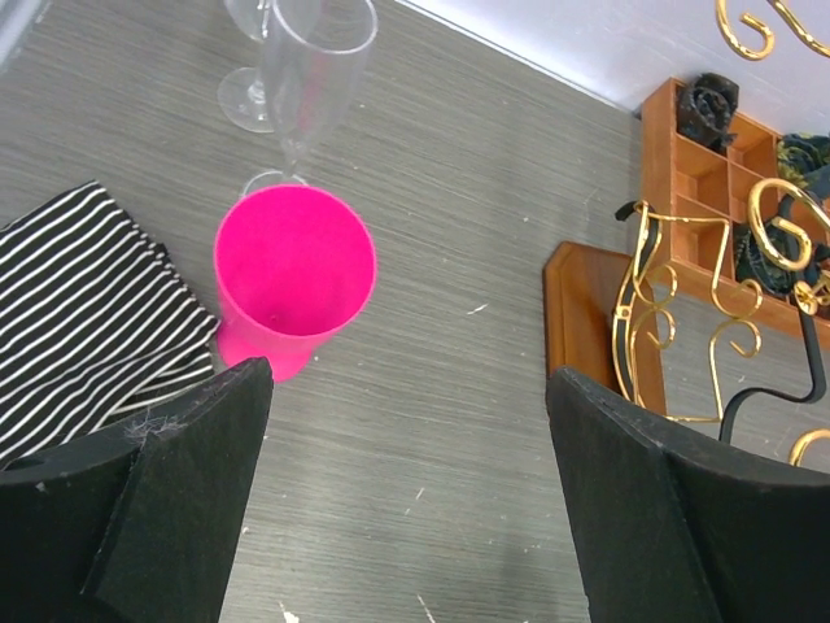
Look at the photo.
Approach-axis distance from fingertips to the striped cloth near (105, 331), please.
0.131 meters.
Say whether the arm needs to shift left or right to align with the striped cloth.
Left.
